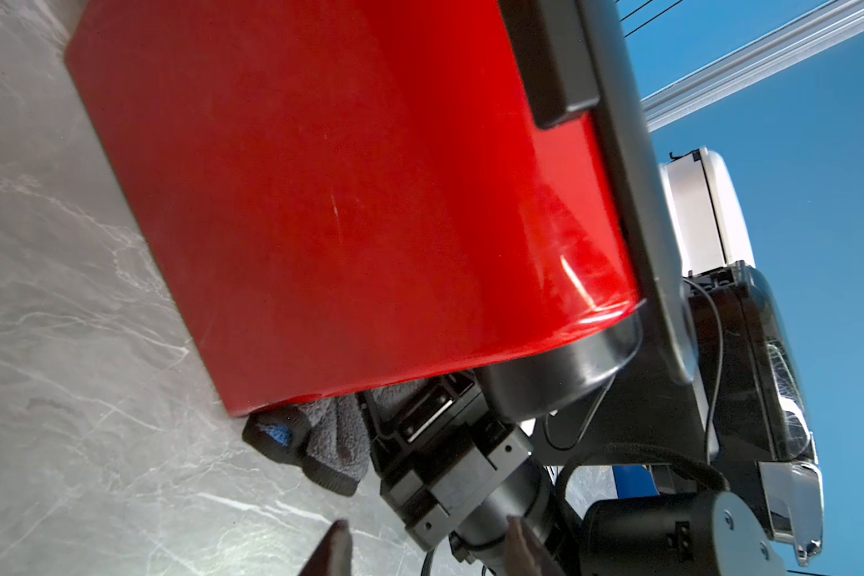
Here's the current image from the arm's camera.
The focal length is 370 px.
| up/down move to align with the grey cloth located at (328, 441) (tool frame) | 37 mm down |
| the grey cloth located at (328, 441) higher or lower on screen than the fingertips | higher |
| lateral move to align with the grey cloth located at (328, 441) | 49 mm left |
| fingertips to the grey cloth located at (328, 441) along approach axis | 72 mm |
